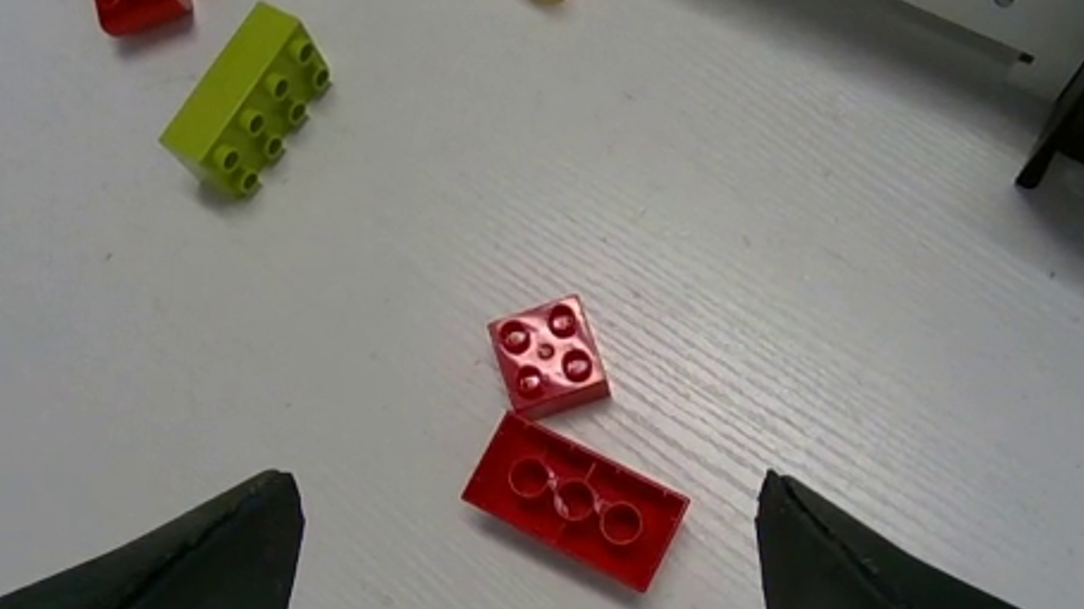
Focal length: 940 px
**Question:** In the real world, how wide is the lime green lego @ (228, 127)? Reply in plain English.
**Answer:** Somewhere near 0.036 m.

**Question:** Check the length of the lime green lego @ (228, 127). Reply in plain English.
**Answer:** I make the lime green lego @ (228, 127) about 0.064 m.

